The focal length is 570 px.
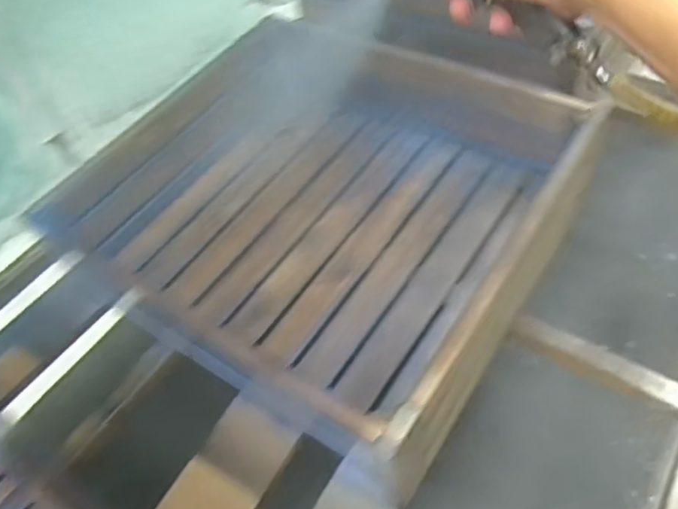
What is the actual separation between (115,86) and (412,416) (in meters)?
2.00

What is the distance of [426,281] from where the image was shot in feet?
2.48

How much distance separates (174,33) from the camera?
2.26 metres

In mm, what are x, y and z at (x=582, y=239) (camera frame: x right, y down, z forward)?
(455, -28, 1044)

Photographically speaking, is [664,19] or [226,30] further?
[226,30]

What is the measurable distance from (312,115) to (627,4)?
2.206ft

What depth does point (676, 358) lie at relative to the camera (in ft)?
3.18

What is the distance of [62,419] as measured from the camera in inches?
39.60

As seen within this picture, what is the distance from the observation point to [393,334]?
0.71m

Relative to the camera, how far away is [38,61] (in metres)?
1.85

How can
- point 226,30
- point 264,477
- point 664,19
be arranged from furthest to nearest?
point 226,30 → point 264,477 → point 664,19

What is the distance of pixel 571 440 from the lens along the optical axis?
911 mm

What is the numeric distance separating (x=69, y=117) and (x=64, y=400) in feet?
4.26

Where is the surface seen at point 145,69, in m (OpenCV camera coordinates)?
(-0.730, -0.700, 2.227)

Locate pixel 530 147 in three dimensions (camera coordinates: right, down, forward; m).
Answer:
(0.274, -0.152, 0.808)

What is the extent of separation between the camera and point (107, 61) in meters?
2.08

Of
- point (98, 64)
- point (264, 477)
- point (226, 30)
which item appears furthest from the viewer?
point (226, 30)

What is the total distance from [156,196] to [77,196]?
0.11 meters

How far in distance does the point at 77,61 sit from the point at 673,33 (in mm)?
2066

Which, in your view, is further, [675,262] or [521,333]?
[675,262]

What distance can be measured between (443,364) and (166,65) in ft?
6.88

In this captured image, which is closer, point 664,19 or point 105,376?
point 664,19

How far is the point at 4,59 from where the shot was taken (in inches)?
68.95
